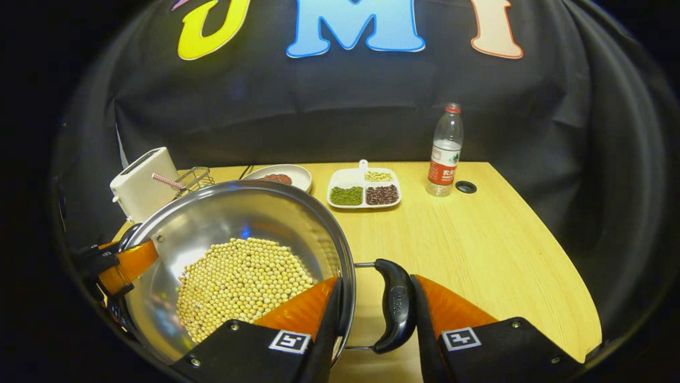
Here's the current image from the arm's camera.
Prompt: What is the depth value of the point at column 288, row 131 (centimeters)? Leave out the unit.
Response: 57.4

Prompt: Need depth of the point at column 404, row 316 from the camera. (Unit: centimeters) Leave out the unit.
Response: 9.1

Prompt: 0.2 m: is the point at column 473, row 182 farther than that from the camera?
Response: Yes

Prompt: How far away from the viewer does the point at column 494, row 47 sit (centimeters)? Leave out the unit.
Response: 33.2

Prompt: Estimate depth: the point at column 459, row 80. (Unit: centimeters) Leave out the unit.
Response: 41.9

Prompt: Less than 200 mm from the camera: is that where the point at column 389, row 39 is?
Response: No

